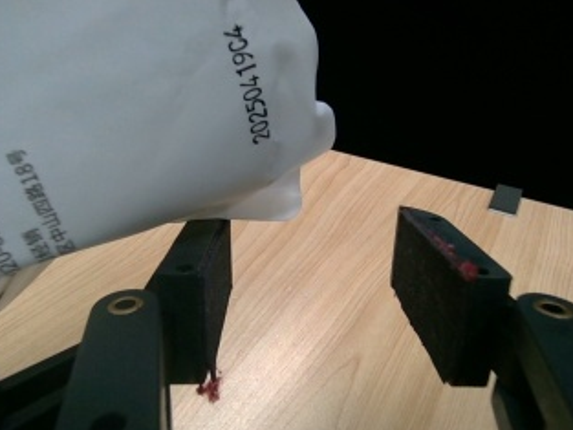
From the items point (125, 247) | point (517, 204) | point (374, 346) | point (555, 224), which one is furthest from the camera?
point (517, 204)

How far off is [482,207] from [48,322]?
0.325 meters

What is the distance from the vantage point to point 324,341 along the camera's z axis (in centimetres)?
21.6

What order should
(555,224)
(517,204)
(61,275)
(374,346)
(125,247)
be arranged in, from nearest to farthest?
1. (374,346)
2. (61,275)
3. (125,247)
4. (555,224)
5. (517,204)

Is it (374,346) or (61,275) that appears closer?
(374,346)

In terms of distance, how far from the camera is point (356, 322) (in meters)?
0.227

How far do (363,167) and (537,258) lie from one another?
170mm

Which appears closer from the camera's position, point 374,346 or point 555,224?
point 374,346

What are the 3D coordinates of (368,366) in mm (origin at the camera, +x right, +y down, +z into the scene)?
(42, 77, 202)

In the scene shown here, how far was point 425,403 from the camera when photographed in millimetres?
186

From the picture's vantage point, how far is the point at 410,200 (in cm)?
34.1

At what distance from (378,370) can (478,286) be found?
0.150m

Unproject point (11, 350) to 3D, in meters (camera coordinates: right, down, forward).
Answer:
(-0.147, 0.073, 0.207)

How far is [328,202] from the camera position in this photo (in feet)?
1.108

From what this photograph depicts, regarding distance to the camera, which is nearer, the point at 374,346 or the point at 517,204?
the point at 374,346

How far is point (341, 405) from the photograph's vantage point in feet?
0.605

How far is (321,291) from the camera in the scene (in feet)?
0.810

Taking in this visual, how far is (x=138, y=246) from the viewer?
0.283 metres

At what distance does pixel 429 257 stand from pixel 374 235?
0.220 m

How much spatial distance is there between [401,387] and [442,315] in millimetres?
136

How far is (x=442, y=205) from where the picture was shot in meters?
0.333

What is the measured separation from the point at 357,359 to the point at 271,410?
52mm

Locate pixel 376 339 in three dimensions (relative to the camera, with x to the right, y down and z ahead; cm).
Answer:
(4.9, 6.8, 21.7)
